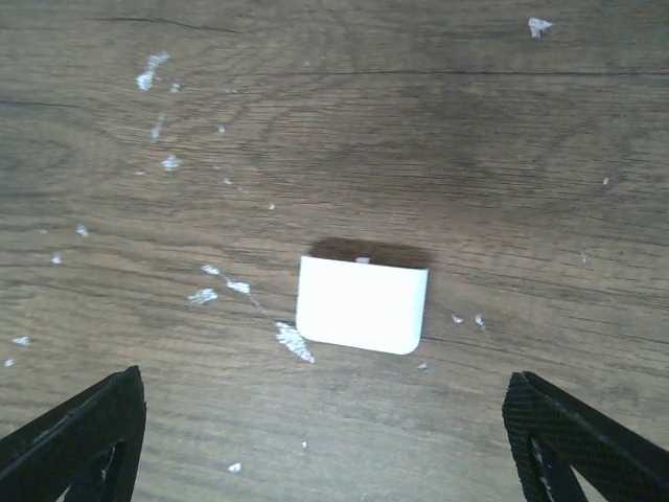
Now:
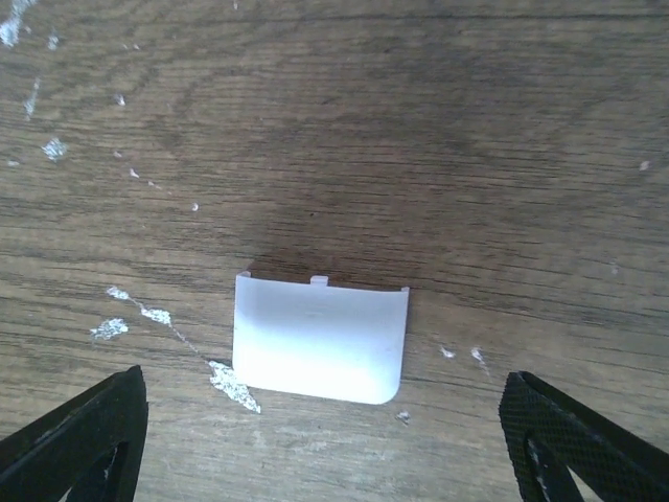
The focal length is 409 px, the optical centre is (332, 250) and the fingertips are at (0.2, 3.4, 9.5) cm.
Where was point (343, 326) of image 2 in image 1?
[379, 295]
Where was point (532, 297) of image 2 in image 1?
[522, 278]
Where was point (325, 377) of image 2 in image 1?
[364, 332]
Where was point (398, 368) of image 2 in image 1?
[419, 330]
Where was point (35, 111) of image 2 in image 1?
[158, 136]
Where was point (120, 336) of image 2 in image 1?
[211, 301]
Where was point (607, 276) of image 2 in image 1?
[579, 263]
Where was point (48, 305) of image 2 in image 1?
[158, 278]
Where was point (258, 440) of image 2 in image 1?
[311, 384]
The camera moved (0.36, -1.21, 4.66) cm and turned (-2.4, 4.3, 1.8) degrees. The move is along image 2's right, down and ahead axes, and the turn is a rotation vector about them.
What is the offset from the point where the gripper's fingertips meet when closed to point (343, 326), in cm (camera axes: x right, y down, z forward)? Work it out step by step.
Same point in image 1: (379, 295)
Lens distortion: small
Corrected for the turn = (379, 295) rotated by (2.4, -4.3, -1.8) degrees = (349, 277)
Disparity in y = 277 - 326 = -49 px
Pixels from centre = 277 - 250 = 27 px
Depth = (focal length · move down - pixels from centre · move ahead) / disparity = (409 · (-1.21) - 27 · 4.66) / (-49) = (-494.89 - 125.82) / (-49) = -620.71 / (-49) = 12.7 cm
Right of the camera = (x - centre x) · depth / focal length = (343 - 332) · 12.7 / 409 = 0.3 cm
Down from the camera = (y - centre y) · depth / focal length = (326 - 250) · 12.7 / 409 = 2.4 cm
Offset = (right, down, depth) - fingertips = (0.3, 2.4, 12.7) - (0.2, 3.4, 9.5) = (0.1, -1.0, 3.2) cm
Between the fingers? no
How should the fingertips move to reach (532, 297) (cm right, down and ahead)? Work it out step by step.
Same point in image 1: (522, 278)
Lens distortion: small
Corrected for the turn = (522, 278) rotated by (2.4, -4.3, -1.8) degrees = (486, 255)
Disparity in x = 486 - 532 = -46 px
Pixels from centre = 486 - 332 = 154 px
Depth = (focal length · move right - pixels from centre · move ahead) / disparity = (409 · 0.36 - 154 · 4.66) / (-46) = (147.24 - 717.64) / (-46) = -570.4 / (-46) = 12.4 cm
Right of the camera = (x - centre x) · depth / focal length = (532 - 332) · 12.4 / 409 = 6.1 cm
Down from the camera = (y - centre y) · depth / focal length = (297 - 250) · 12.4 / 409 = 1.4 cm
Offset = (right, down, depth) - fingertips = (6.1, 1.4, 12.4) - (0.2, 3.4, 9.5) = (5.9, -2.0, 2.9) cm
Between the fingers? no
